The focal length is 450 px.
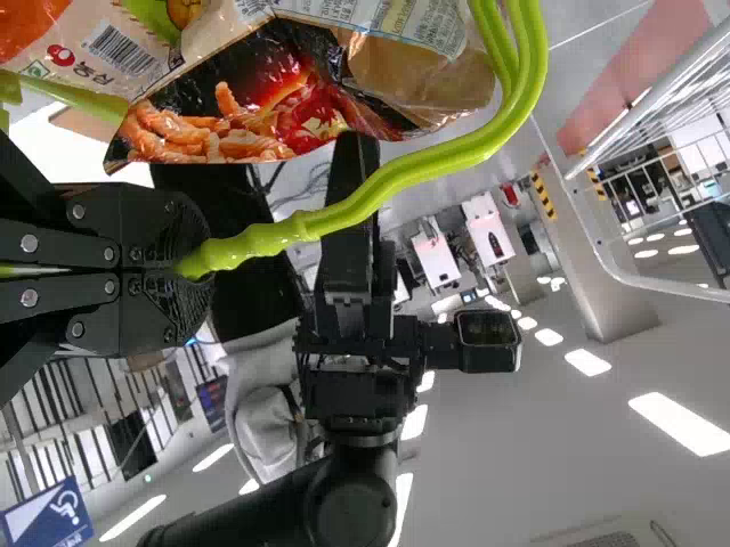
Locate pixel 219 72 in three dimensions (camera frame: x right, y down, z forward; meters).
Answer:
(-0.067, -0.091, 0.206)

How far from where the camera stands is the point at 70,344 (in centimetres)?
14.6

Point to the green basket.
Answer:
(516, 97)

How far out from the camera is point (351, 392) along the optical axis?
33.2 centimetres

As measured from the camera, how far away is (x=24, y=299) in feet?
0.390

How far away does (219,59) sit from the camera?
0.665 ft

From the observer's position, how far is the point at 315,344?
32.3 centimetres

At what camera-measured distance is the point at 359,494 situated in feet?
1.109

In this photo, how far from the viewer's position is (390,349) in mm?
319

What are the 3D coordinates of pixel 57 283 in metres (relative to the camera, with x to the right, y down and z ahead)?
(-0.091, 0.004, 0.131)

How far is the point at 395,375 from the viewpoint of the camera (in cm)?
32.4
